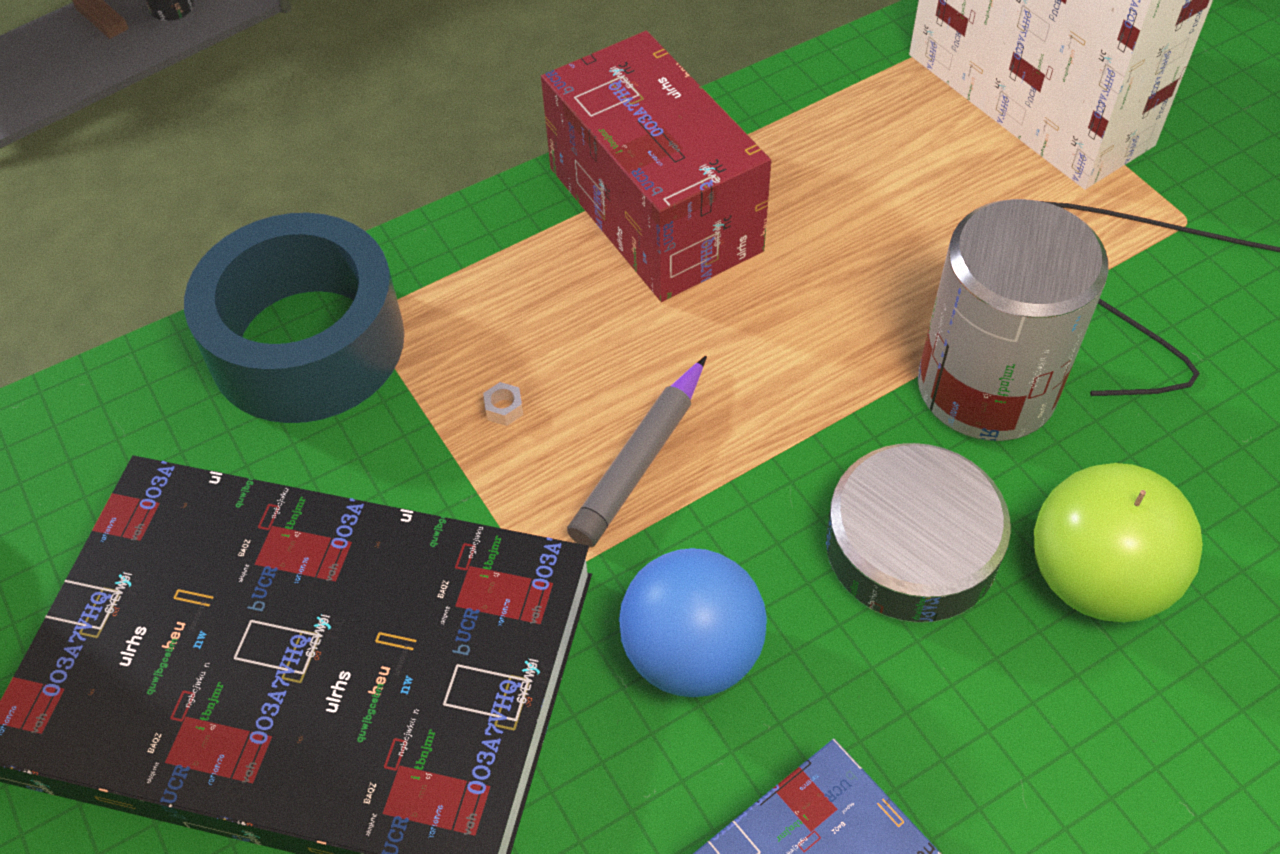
Query: Distance of the spot at pixel <919, 560> from the lens?
(1) 62.8 centimeters
(2) 118.5 centimeters
Result: (1) 62.8 centimeters
Query: Judging by depth only, is the nut at pixel <500, 395> nearer to the viewer than the can at pixel <1010, 317>?
(1) Yes
(2) No
Result: (2) No
Query: If I drew a straight line from the spot at pixel <531, 142> to the nut at pixel <500, 395>, how long would it be?
(1) 146.6 centimeters
(2) 82.7 centimeters
Result: (1) 146.6 centimeters
Query: Is the spot at pixel <371, 214> located more distant from the camera compared to the marker at pixel <634, 459>?
(1) No
(2) Yes
Result: (2) Yes
Query: depth check: the spot at pixel <1005, 784> vs the spot at pixel <1260, 321>, which is farther
(1) the spot at pixel <1260, 321>
(2) the spot at pixel <1005, 784>
Result: (1) the spot at pixel <1260, 321>
Query: Quick sanity check: the spot at pixel <315, 373> more than 50 centimeters out from the camera?
(1) No
(2) Yes
Result: (2) Yes
